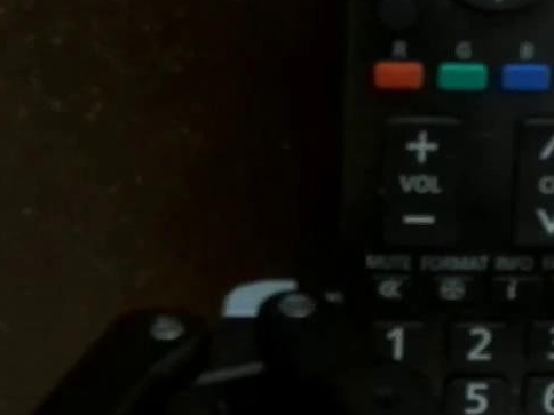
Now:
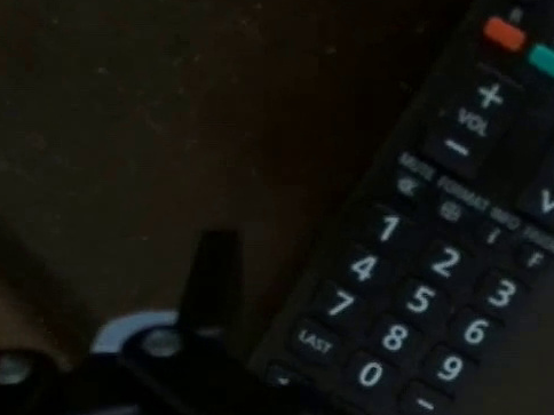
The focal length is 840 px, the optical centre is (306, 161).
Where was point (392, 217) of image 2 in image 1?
[394, 330]
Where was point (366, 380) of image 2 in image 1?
out of view
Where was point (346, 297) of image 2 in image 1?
out of view
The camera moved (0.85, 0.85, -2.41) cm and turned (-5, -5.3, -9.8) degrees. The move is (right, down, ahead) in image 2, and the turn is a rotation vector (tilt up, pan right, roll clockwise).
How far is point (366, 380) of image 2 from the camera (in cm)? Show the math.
Same point in image 1: out of view, so can't triangulate
Estimated depth ≈ 18.9 cm
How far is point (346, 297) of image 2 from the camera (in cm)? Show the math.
Same point in image 1: out of view, so can't triangulate
Estimated depth ≈ 18.5 cm
